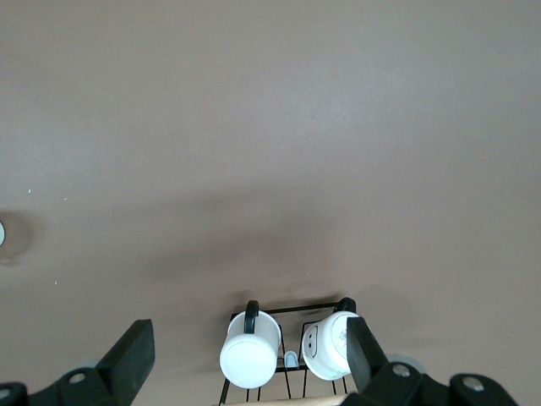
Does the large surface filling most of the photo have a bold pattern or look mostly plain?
It looks mostly plain and smooth, with a soft sheen and a few tiny pale specks.
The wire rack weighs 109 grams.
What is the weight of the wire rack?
109 grams
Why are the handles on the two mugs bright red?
The mug handles aren't red; they are black.
how far between point (229, 310) and the black rack at (293, 369)
Give it in cm. Digits only.
16.0
How far off is point (303, 253) from whoever took this picture, in cm? Digits only.
60.8
Estimate the distance from the camera to the black rack at (293, 369). Give it in cm. Digits only.
58.2
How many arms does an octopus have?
An octopus has eight arms.
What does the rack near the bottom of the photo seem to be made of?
It seems to be made of metal wire.
